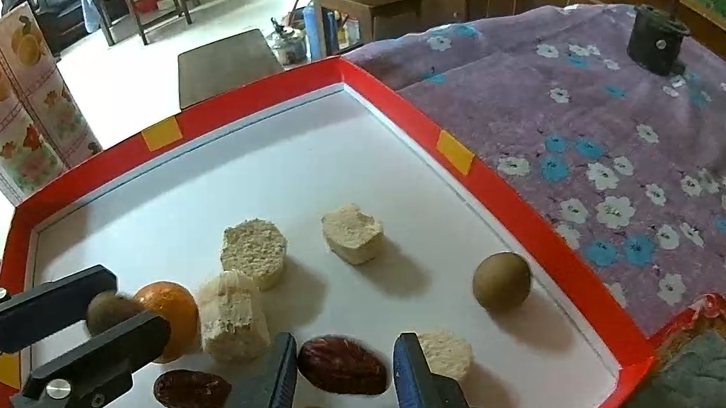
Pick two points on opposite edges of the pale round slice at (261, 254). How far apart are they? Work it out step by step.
True size ≈ 2.7 cm
Opposite edges: (222, 248), (284, 258)
Apparent size = √((284 - 222)² + (258 - 248)²) = 63 px
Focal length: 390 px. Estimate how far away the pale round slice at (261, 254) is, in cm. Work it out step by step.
Depth = focal length × true size / apparent size = 390 × 2.7 / 63 = 16.7 cm
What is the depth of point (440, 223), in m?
0.180
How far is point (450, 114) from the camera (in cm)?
24.3
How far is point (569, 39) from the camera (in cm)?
30.3
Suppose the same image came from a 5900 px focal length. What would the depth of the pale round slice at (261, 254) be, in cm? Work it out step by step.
Depth = focal length × true size / apparent size = 5900 × 2.7 / 63 = 252.9 cm
